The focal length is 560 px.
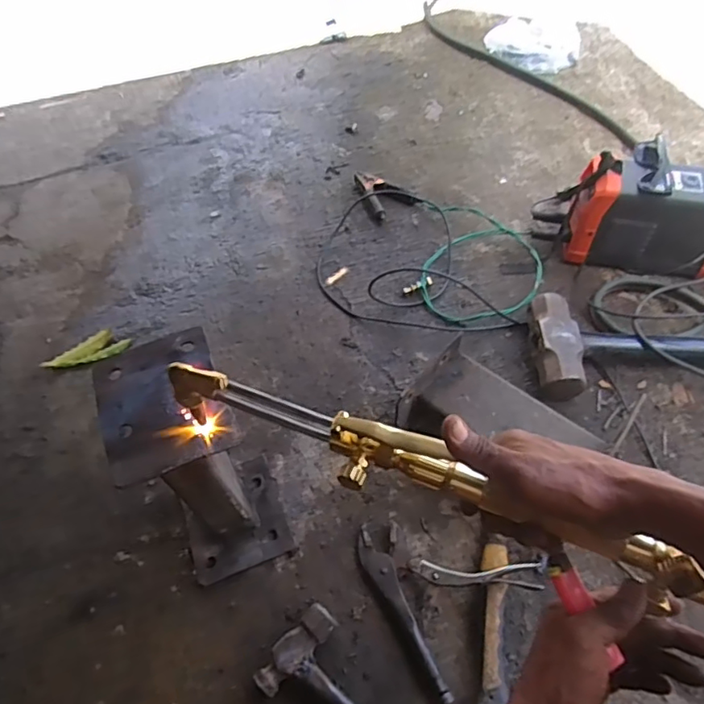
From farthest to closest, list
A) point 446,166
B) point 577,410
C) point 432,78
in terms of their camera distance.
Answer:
1. point 432,78
2. point 446,166
3. point 577,410

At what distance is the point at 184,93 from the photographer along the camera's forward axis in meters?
1.345

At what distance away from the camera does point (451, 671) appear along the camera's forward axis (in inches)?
24.43

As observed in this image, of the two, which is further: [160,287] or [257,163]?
[257,163]

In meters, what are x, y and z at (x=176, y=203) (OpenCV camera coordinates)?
(-0.350, -0.295, 1.113)

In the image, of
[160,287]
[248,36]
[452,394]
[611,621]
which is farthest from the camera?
[248,36]

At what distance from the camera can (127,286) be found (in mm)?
991

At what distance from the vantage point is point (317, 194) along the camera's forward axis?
110.9 cm

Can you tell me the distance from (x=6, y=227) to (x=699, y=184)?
1.218 meters

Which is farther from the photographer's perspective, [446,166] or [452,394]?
[446,166]

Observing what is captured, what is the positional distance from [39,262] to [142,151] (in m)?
0.351

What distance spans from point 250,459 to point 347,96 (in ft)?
2.963

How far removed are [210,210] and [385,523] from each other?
2.303 feet

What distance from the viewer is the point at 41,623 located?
674 mm

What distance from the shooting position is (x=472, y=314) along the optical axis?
913mm

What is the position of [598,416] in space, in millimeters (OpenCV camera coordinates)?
(354, 93, 806)

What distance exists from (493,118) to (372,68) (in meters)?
0.345

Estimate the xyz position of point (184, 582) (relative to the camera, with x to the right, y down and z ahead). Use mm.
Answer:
(-208, 288, 699)

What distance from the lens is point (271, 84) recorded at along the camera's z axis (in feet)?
4.376

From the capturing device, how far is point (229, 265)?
3.344ft

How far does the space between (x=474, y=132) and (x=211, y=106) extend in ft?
1.979

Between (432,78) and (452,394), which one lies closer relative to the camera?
(452,394)

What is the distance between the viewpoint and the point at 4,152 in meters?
1.217
